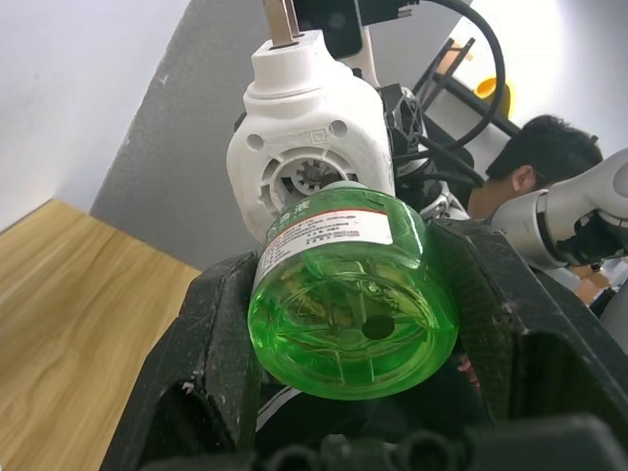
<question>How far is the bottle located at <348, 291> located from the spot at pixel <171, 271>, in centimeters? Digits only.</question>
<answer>41.0</answer>
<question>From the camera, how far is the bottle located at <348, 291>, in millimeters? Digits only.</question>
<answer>88</answer>
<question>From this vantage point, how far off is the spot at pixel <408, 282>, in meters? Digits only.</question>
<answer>0.083</answer>
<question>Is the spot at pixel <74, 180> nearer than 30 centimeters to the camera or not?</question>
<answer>No.</answer>
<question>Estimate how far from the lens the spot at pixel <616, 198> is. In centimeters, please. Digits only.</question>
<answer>27.8</answer>
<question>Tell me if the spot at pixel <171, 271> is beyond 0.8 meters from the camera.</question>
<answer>No.</answer>
